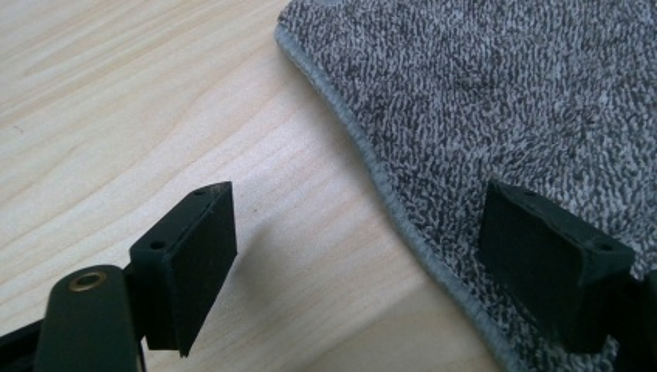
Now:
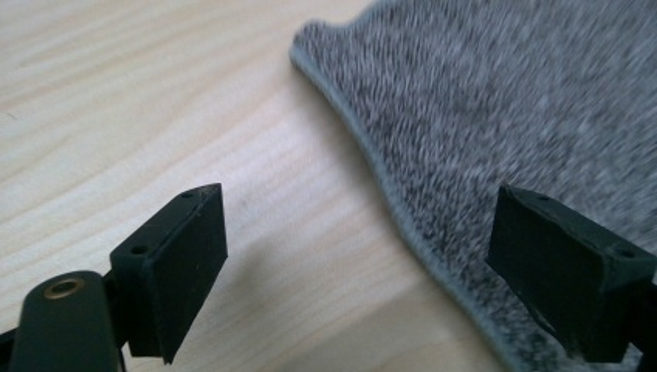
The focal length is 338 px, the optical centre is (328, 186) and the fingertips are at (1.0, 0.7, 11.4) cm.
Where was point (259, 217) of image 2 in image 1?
[270, 223]
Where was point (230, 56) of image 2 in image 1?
[233, 50]
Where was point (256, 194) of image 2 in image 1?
[266, 200]
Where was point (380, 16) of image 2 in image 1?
out of view
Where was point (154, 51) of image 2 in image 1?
[155, 50]
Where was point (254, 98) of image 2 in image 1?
[261, 94]
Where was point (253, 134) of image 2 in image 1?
[261, 133]
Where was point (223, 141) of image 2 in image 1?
[231, 144]
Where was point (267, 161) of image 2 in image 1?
[277, 163]
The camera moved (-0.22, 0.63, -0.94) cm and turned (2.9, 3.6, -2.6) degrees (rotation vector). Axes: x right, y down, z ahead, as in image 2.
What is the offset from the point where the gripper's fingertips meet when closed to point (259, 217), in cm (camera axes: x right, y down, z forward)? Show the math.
Match in image 1: (270, 223)
Lens distortion: small
With the camera's turn undone = (270, 223) rotated by (-2.9, -3.6, 2.6) degrees = (245, 238)
Parallax in y = 238 - 217 = 21 px
Pixels from centre = 238 - 186 = 52 px
Depth = (focal length * move down - pixels from centre * move ahead) / parallax = (338 * 0.63 - 52 * (-0.94)) / 21 = (212.94 - (-48.88)) / 21 = 261.82 / 21 = 12.5 cm
Right of the camera = (x - centre x) * depth / focal length = (259 - 328) * 12.5 / 338 = -2.6 cm
Down from the camera = (y - centre y) * depth / focal length = (217 - 186) * 12.5 / 338 = 1.1 cm
Offset = (right, down, depth) - fingertips = (-2.6, 1.1, 12.5) - (1.0, 0.7, 11.4) = (-3.6, 0.4, 1.1) cm
Between the fingers? maybe
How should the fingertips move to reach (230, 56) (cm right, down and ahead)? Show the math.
Match in image 1: (233, 50)
Lens distortion: small
With the camera's turn undone = (233, 50) rotated by (-2.9, -3.6, 2.6) degrees = (218, 63)
Parallax in x = 218 - 230 = -12 px
Pixels from centre = 218 - 328 = -110 px
Depth = (focal length * move right - pixels from centre * move ahead) / parallax = (338 * (-0.22) - (-110) * (-0.94)) / (-12) = (-74.36 - 103.4) / (-12) = -177.76 / (-12) = 14.8 cm
Right of the camera = (x - centre x) * depth / focal length = (230 - 328) * 14.8 / 338 = -4.3 cm
Down from the camera = (y - centre y) * depth / focal length = (56 - 186) * 14.8 / 338 = -5.7 cm
Offset = (right, down, depth) - fingertips = (-4.3, -5.7, 14.8) - (1.0, 0.7, 11.4) = (-5.3, -6.4, 3.4) cm
Between the fingers? no
